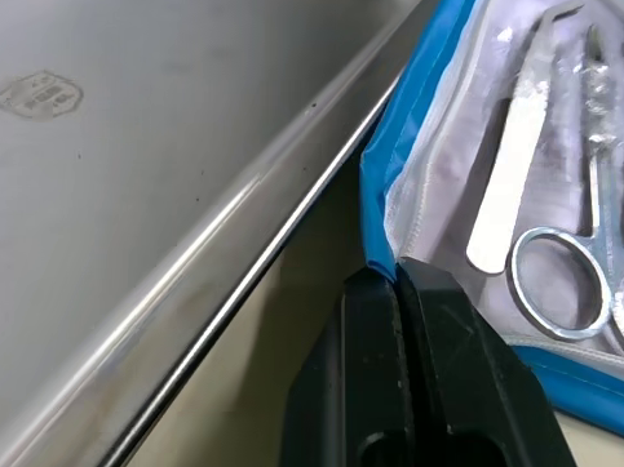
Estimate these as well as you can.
Hey, which is nearer the camera, the point at (492, 18) or the point at (395, 354)? Use a full sentence. Of the point at (492, 18) and the point at (395, 354), the shallower in depth is the point at (395, 354).
Nearer to camera: the point at (535, 405), or the point at (566, 303)? Use a full sentence. Checking the point at (535, 405) against the point at (566, 303), the one with less depth is the point at (535, 405).
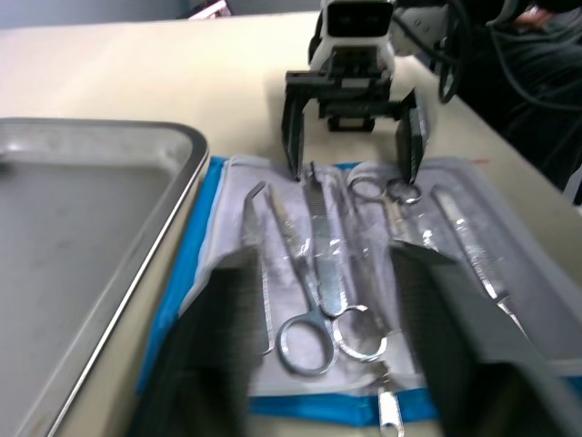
Hey, which is nearer the camera, the point at (63, 224) or the point at (175, 256)? Use a full sentence. Of the point at (63, 224) and the point at (175, 256), the shallower in depth is the point at (175, 256).
Nearer to camera: the point at (225, 289), or the point at (296, 119)? Use a full sentence. Checking the point at (225, 289) against the point at (296, 119), the one with less depth is the point at (225, 289).
